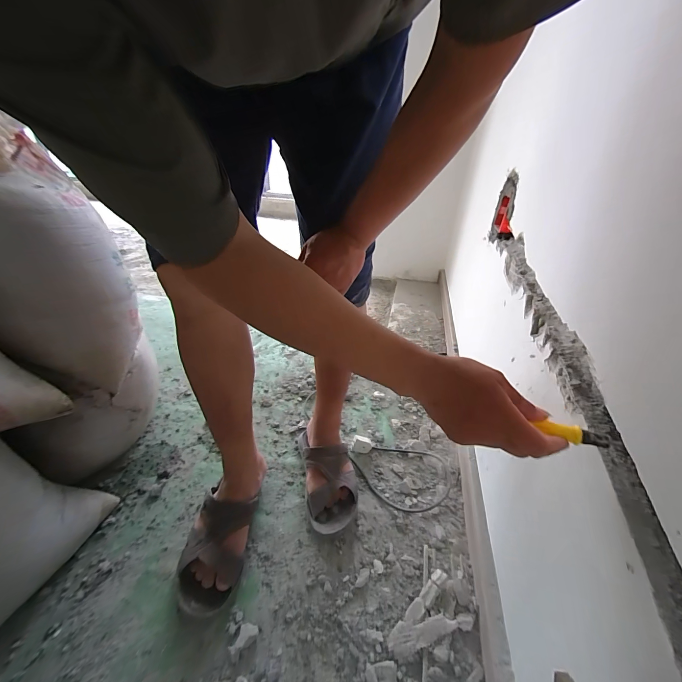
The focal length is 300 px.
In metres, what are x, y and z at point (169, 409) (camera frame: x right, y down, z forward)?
(-0.506, 0.203, 0.897)

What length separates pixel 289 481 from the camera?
26.69 inches

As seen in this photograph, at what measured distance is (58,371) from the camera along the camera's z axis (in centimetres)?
50.7

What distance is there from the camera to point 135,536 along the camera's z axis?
58.5cm

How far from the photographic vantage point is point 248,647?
1.468 ft

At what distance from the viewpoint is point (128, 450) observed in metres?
0.74

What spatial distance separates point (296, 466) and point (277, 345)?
0.53 metres

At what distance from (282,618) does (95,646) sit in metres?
0.27

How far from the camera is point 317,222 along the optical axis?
0.46 metres

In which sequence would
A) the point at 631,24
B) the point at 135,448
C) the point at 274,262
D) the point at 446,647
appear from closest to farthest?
1. the point at 274,262
2. the point at 631,24
3. the point at 446,647
4. the point at 135,448

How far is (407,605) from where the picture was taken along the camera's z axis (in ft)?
1.63

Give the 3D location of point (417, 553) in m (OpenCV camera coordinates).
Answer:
(0.140, 0.391, 0.561)

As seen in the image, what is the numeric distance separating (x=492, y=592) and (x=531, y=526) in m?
0.13

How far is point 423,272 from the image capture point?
1.71 metres

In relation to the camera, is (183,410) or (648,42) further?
(183,410)

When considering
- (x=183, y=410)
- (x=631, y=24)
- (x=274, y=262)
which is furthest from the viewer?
(x=183, y=410)

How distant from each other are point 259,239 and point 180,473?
631 mm

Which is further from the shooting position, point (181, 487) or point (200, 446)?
point (200, 446)

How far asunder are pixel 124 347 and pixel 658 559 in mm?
765

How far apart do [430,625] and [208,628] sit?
0.34 m

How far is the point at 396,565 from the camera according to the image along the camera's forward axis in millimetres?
544

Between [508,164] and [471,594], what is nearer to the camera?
[471,594]

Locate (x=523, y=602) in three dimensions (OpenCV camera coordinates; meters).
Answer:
(0.232, 0.333, 0.389)
